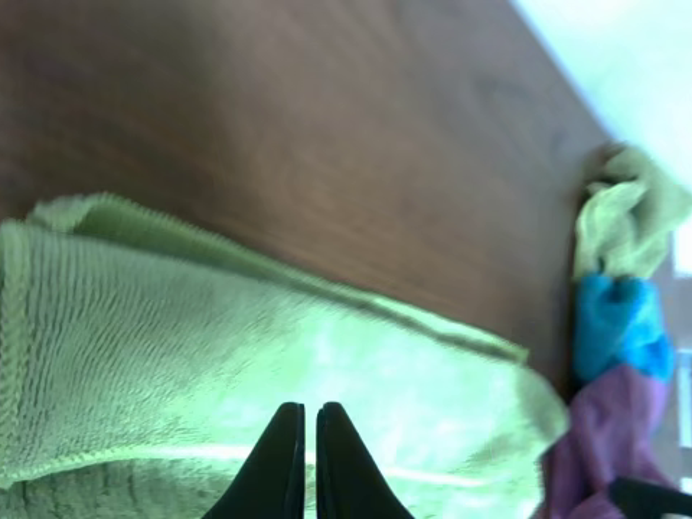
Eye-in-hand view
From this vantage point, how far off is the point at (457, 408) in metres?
0.254 m.

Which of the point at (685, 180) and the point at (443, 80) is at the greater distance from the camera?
The point at (685, 180).

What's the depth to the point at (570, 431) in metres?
0.387 m.

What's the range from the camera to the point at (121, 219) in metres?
0.139 m.

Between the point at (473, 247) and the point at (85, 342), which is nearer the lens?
The point at (85, 342).

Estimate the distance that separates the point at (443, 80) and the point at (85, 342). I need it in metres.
0.266 m.

